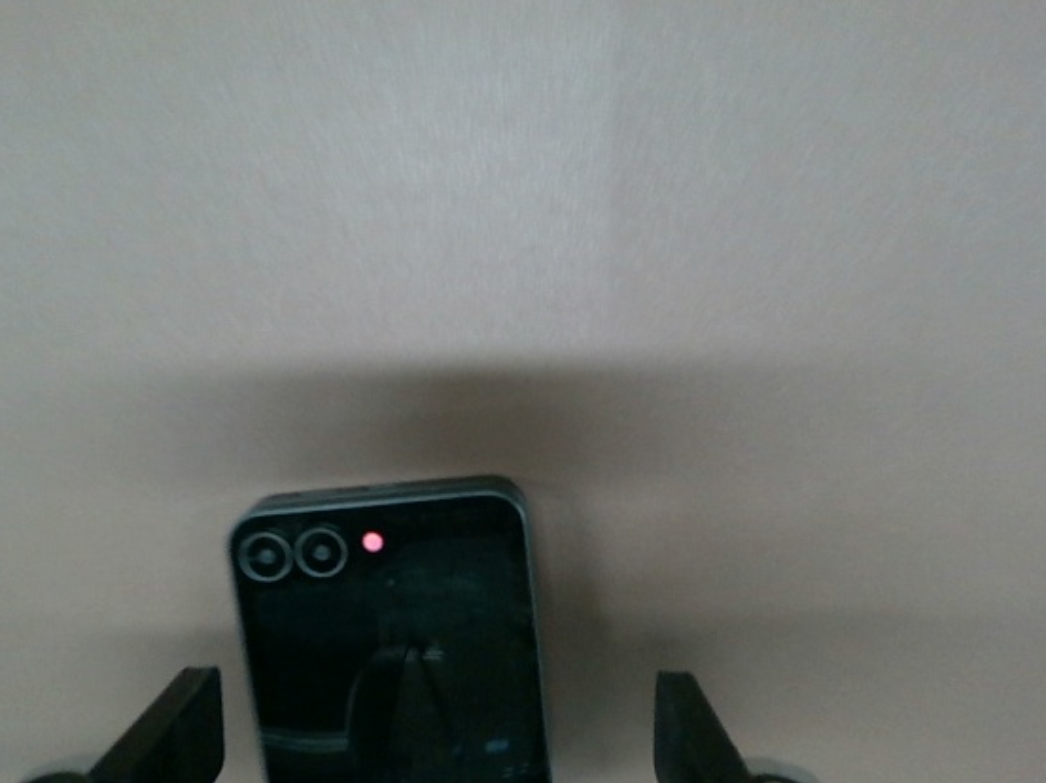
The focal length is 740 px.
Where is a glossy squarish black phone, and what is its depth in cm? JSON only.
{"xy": [390, 651], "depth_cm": 16.8}
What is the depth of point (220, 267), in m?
0.174
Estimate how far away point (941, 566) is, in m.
0.184
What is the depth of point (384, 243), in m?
0.172
